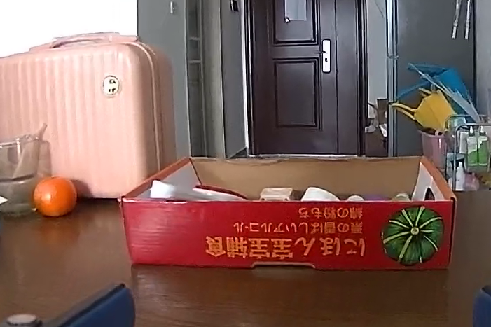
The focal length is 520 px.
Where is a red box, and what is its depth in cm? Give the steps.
Pixel: (185, 234)
Edge pixels: (122, 213), (454, 213)
Span in the image = 454 - 122 = 332 px
True span ≈ 32.3 cm
Distance = focal length * true span / span in the image = 520 * 32.3 / 332 = 50.6 cm
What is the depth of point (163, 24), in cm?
327.2
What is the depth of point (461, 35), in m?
3.072
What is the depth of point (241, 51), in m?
4.924
